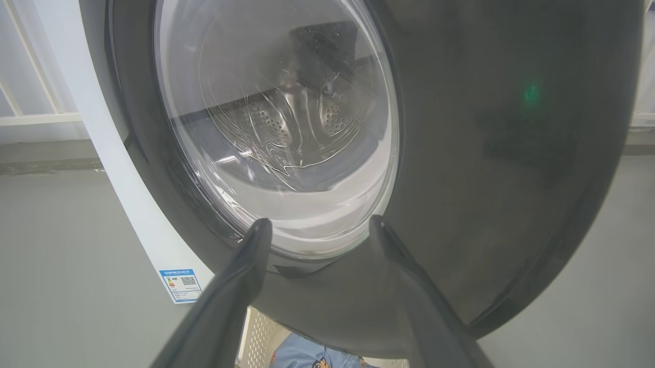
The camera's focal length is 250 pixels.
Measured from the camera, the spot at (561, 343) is 47.9 cm away.
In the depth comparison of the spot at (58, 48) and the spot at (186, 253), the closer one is the spot at (58, 48).
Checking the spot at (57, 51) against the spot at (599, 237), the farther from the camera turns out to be the spot at (599, 237).
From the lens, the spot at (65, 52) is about 28.4 cm away.
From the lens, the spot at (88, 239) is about 72.1 cm away.
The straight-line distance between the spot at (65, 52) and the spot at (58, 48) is 0.9 cm.
